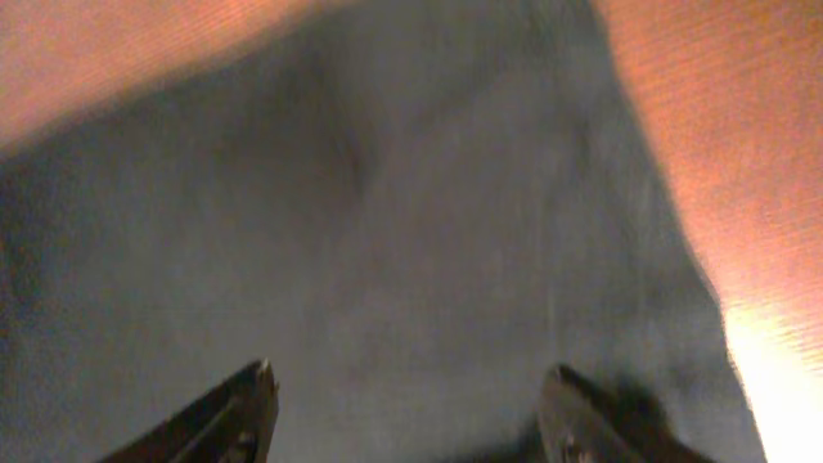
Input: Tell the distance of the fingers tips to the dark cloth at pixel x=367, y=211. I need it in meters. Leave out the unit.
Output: 0.117
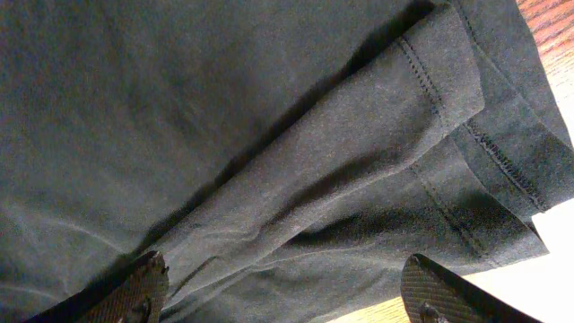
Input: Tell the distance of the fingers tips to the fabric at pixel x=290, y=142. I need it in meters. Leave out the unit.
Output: 0.077
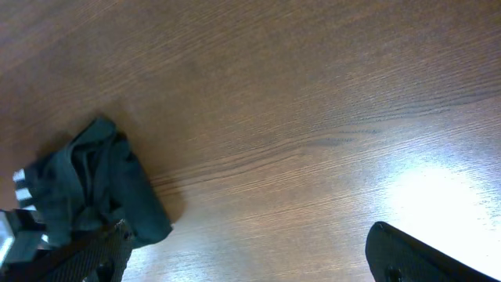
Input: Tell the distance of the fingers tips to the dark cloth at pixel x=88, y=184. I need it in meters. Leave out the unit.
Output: 0.359
